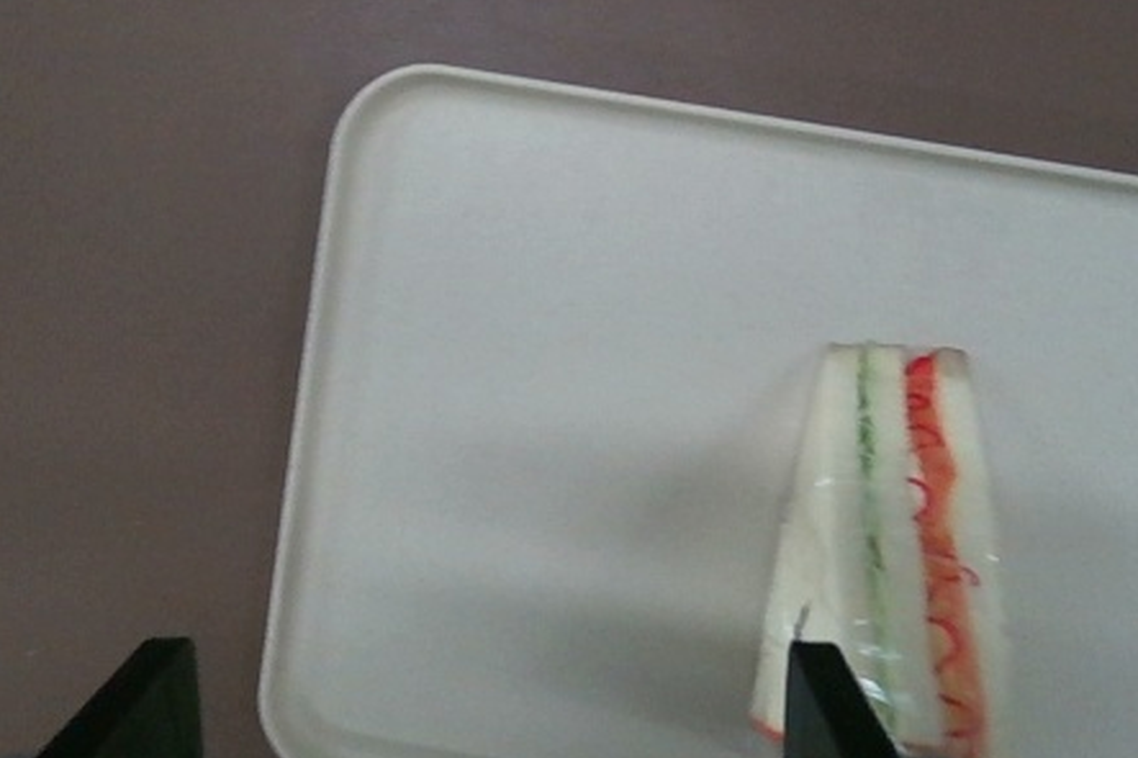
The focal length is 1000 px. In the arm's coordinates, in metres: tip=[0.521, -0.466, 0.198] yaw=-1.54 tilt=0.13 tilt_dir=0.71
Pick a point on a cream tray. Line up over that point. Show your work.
Cream tray: at (543, 399)
Where the gripper would land: (582, 444)
Gap right in the picture ≈ -0.014 m
Gap up in the picture ≈ 0.016 m
Picture right, in the arm's axes = (cos(yaw), sin(yaw)) = (cos(-1.54), sin(-1.54)) = (0.031, -1.000)
Picture up, in the arm's axes = (-sin(yaw), cos(yaw)) = (1.000, 0.031)
Move = gap right · picture right + gap up · picture up = -0.014 · (0.031, -1.000) + 0.016 · (1.000, 0.031) = (0.016, 0.014) m
Goal = tip + move = (0.521, -0.466) + (0.016, 0.014) = (0.537, -0.452) m
Distance to move = √(0.016² + 0.014²) = 0.021 m
Lined up before the move (within 0.02 m)? 0.021 ≥ 0.02, so no
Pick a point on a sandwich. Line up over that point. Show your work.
Sandwich: at (902, 540)
Where the gripper would land: (582, 444)
Gap right in the picture ≈ 0.098 m
Gap up in the picture ≈ -0.018 m
Picture right, in the arm's axes = (cos(yaw), sin(yaw)) = (cos(-1.54), sin(-1.54)) = (0.031, -1.000)
Picture up, in the arm's axes = (-sin(yaw), cos(yaw)) = (1.000, 0.031)
Move = gap right · picture right + gap up · picture up = 0.098 · (0.031, -1.000) + (-0.018) · (1.000, 0.031) = (-0.015, -0.099) m
Goal = tip + move = (0.521, -0.466) + (-0.015, -0.099) = (0.506, -0.565) m
Distance to move = √((-0.015)² + (-0.099)²) = 0.100 m
Lined up before the move (within 0.02 m)? 0.100 ≥ 0.02, so no
